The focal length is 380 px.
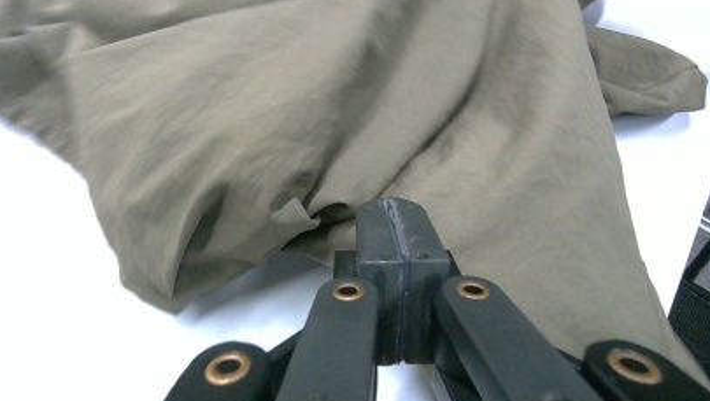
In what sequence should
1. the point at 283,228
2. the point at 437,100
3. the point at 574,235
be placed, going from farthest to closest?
the point at 437,100
the point at 574,235
the point at 283,228

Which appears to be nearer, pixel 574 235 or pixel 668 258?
pixel 574 235

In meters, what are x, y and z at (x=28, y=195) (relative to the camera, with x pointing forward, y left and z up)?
(0.172, 0.149, 0.002)

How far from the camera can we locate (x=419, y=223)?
95 millimetres

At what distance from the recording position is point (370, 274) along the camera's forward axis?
3.13 inches

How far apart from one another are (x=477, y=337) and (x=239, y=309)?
0.122m

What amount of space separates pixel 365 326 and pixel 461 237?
0.308ft

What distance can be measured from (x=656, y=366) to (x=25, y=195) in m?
0.228

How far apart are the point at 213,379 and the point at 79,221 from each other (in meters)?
0.154

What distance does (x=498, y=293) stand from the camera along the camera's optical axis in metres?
0.071

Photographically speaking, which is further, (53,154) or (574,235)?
(53,154)

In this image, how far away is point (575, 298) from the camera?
5.57 inches

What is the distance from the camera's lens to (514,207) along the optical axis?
160 millimetres

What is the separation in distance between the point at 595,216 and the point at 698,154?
0.144 meters

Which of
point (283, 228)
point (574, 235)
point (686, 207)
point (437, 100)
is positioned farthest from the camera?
point (686, 207)

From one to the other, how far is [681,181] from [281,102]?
24.2cm

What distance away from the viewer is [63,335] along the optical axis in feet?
0.477

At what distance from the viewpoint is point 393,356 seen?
0.082 meters

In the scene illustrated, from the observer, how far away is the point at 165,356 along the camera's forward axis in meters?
0.146

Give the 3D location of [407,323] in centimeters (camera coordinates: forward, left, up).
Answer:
(8.1, -1.1, -2.6)

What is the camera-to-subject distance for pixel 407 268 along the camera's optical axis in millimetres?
79

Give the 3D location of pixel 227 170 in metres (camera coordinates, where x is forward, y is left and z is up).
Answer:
(0.120, 0.040, 0.009)
